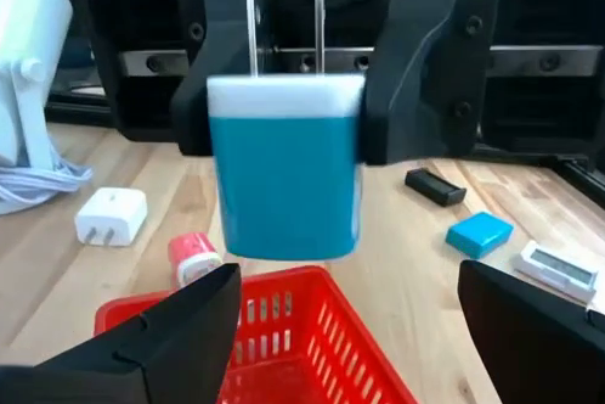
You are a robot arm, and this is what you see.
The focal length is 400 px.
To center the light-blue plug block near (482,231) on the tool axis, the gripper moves 0.135 metres right and 0.085 metres down.
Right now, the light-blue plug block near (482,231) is 0.287 metres from the gripper tips.
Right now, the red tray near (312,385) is 0.130 metres from the gripper tips.
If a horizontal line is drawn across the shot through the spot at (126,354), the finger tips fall above it.
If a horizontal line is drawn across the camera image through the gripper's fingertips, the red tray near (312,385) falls below it.
